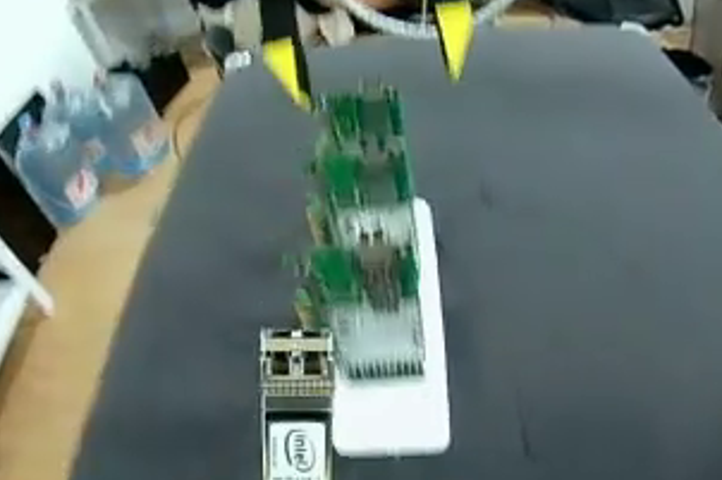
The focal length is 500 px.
Which one is more in the foreground, the white plastic stand seen at (381, 416) or the module seen at (359, 278)? Answer in JSON. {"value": "module"}
the module seen at (359, 278), width
In cm, please. No need to be exact. Answer in JSON. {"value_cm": 7}
